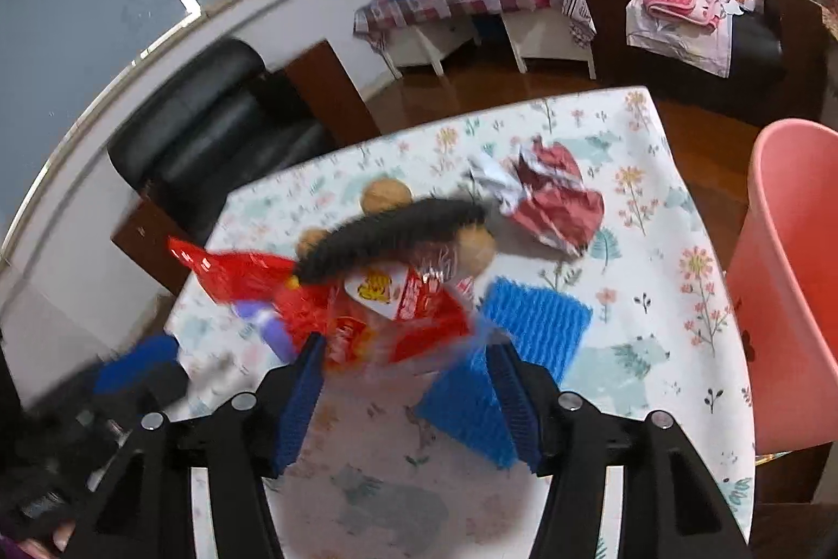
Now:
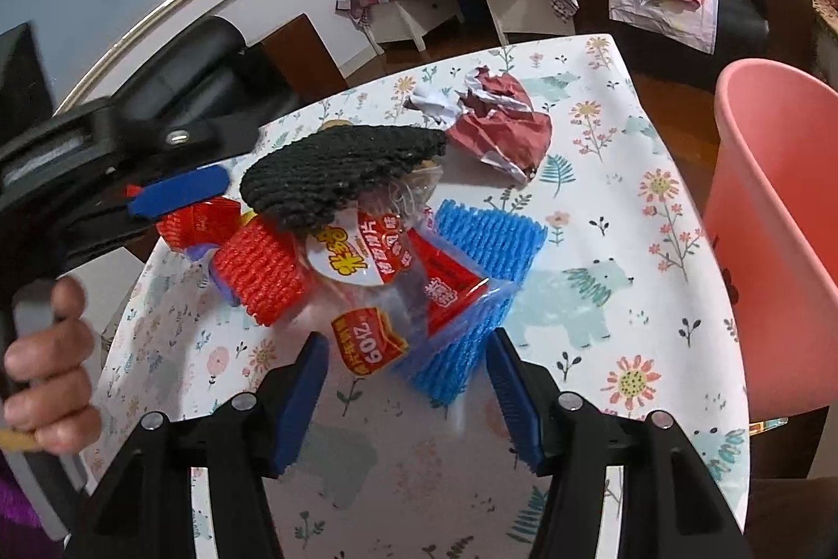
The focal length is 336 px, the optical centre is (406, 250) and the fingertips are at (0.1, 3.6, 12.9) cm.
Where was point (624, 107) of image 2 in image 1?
[665, 176]
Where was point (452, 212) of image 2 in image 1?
[503, 288]
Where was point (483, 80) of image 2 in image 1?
[538, 151]
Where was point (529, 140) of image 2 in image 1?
[584, 221]
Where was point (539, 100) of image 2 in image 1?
[584, 165]
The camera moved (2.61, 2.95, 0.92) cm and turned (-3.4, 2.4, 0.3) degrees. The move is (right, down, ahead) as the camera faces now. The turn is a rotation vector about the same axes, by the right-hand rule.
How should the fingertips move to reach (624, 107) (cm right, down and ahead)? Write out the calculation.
Same point in image 1: (665, 176)
Lens distortion: too large to triangulate
Depth by eye ≈ 16.1 cm
Right of the camera ≈ 13.5 cm
Down from the camera ≈ -8.9 cm
Offset = (right, down, depth) − fingertips = (13.5, -8.9, 16.1) − (0.1, 3.6, 12.9) = (13.4, -12.5, 3.2) cm
Would the fingertips close on that exact spot? no
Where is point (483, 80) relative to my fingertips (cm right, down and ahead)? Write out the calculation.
Same point in image 1: (538, 151)
Lens distortion: too large to triangulate
Depth by eye ≈ 17.7 cm
Right of the camera ≈ 4.6 cm
Down from the camera ≈ -10.1 cm
Offset = (right, down, depth) − fingertips = (4.6, -10.1, 17.7) − (0.1, 3.6, 12.9) = (4.5, -13.7, 4.8) cm
Would the fingertips close on that exact spot? no
